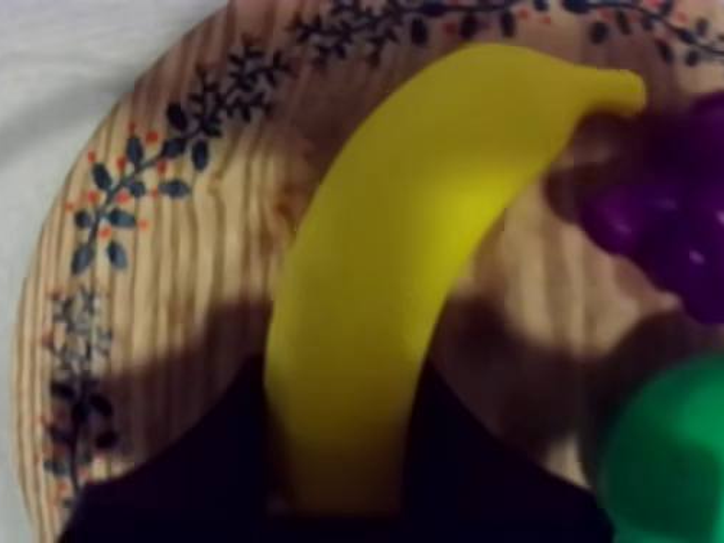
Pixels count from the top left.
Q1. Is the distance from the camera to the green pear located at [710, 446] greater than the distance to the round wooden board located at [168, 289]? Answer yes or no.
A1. No

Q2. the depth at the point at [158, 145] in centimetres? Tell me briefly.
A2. Approximately 12.9 cm.

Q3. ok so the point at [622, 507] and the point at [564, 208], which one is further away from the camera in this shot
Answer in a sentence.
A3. The point at [564, 208] is the more distant one.

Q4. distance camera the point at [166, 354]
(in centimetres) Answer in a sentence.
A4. It's about 13.5 cm away.

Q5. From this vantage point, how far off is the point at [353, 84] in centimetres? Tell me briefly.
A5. About 13.2 cm.

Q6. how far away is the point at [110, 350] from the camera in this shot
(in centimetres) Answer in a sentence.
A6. It's 13.3 cm away.

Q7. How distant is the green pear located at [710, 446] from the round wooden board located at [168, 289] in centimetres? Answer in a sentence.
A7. They're about 13.3 cm apart.

